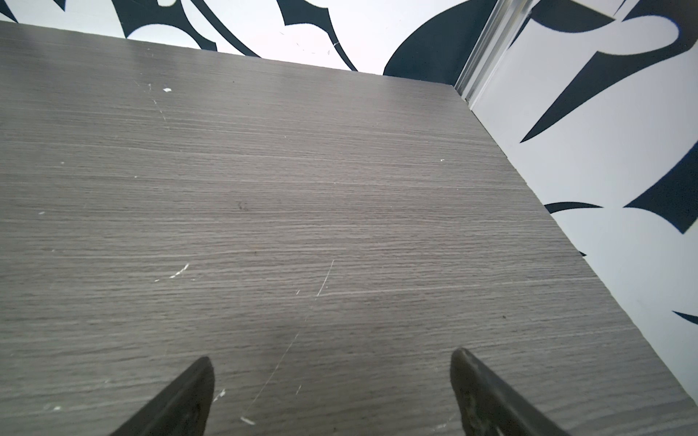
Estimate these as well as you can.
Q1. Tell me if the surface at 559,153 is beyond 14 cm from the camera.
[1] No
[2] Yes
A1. 2

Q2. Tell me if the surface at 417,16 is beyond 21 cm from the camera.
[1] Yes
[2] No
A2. 1

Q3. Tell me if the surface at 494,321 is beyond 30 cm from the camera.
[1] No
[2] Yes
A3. 1

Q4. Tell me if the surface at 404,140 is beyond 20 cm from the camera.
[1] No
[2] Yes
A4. 2

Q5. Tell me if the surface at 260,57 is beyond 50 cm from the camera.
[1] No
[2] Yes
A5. 1

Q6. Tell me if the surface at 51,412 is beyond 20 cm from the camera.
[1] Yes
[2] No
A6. 2

